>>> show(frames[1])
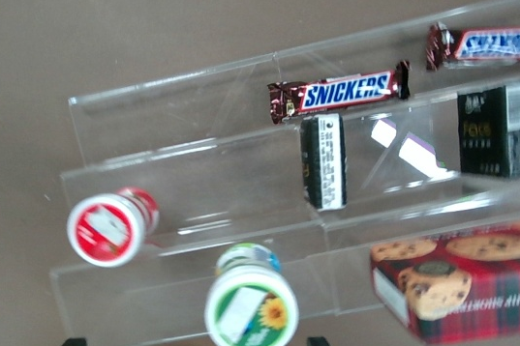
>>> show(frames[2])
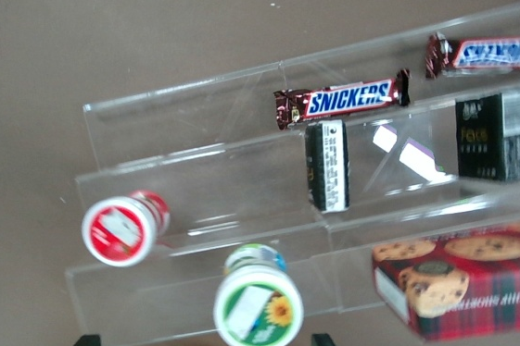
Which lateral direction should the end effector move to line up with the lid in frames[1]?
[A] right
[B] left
[B] left
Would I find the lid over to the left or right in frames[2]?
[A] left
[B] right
[A] left
